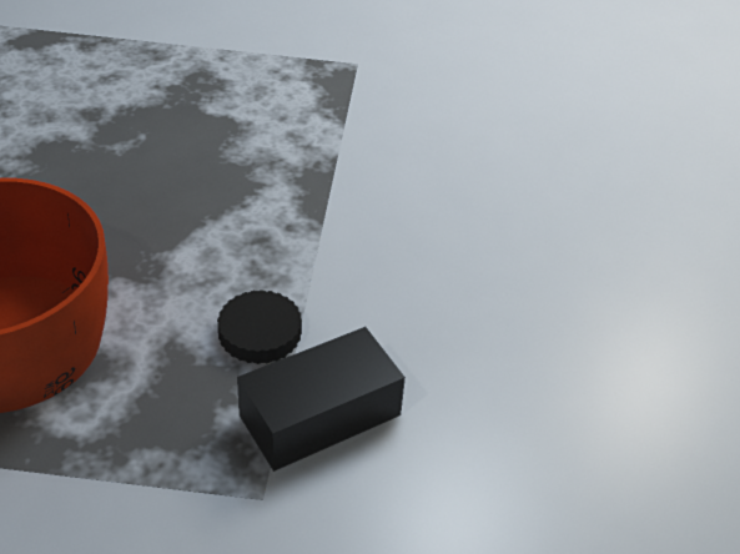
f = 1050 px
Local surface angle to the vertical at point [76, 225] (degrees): 4°
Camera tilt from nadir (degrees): 46°
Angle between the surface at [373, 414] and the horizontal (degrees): 90°
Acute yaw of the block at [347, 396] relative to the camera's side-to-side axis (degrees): 30°
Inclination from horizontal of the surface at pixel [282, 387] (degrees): 0°
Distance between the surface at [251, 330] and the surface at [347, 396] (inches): 3.8 inches
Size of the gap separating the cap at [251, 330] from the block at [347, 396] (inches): 1.1 inches
